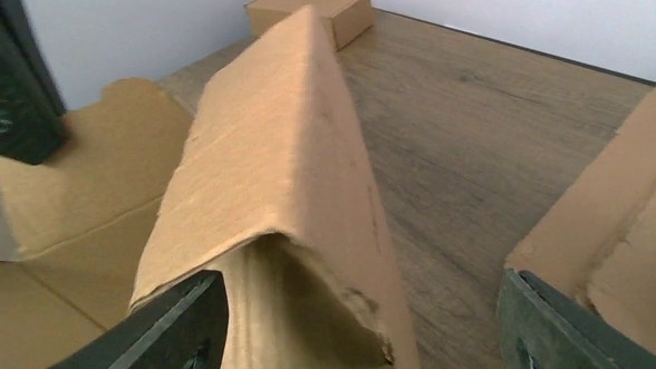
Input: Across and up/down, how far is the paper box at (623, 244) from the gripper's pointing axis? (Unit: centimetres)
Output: 18.2 centimeters to the right, 12.1 centimeters down
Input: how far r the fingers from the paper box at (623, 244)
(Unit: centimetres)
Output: 27.7 centimeters
